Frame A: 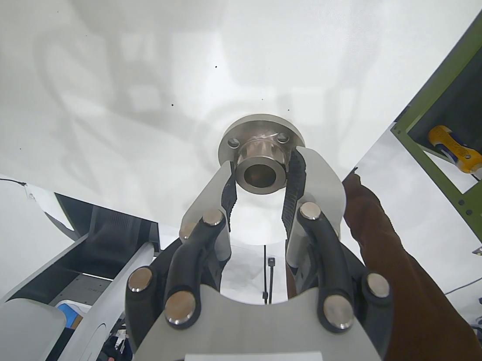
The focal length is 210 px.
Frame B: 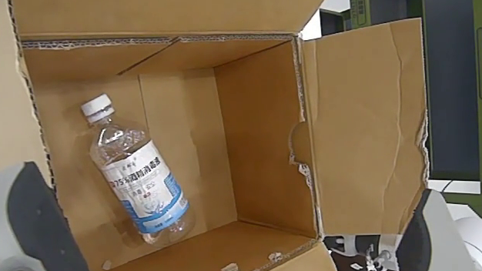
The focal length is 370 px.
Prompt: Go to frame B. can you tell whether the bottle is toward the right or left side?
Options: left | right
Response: left

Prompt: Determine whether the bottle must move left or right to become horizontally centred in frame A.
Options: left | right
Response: left

